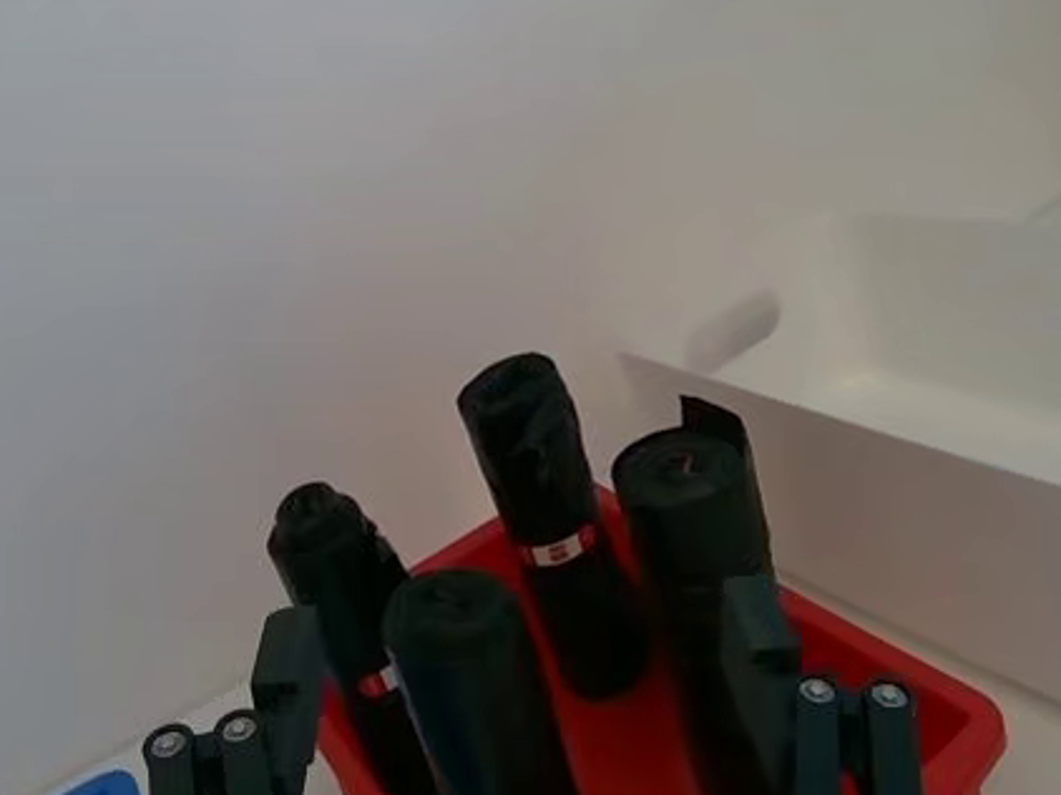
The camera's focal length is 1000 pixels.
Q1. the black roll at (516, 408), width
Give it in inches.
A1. 1.4

